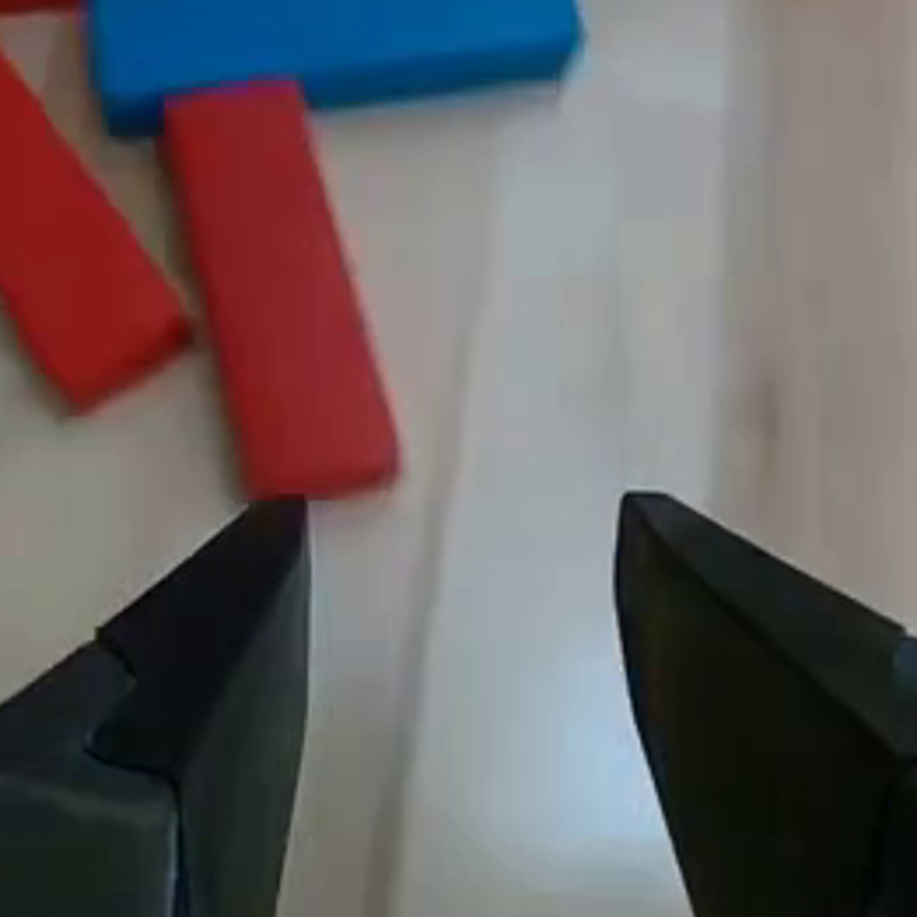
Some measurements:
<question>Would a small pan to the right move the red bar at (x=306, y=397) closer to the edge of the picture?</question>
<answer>yes</answer>
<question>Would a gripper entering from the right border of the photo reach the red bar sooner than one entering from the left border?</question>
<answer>no</answer>
